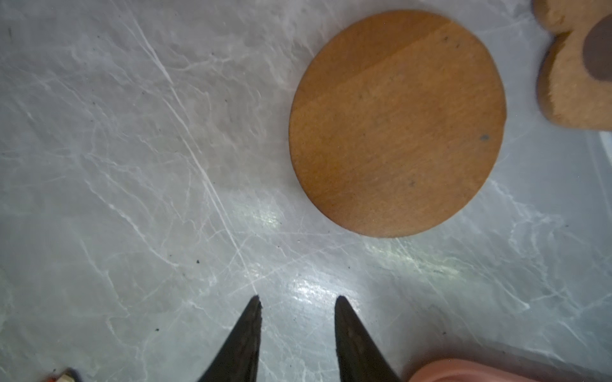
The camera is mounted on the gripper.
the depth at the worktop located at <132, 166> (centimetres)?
14.4 centimetres
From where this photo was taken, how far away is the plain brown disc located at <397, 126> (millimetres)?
114 millimetres
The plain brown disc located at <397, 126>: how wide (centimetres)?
10.8 centimetres
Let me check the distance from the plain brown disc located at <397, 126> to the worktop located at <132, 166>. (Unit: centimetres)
16.7 centimetres
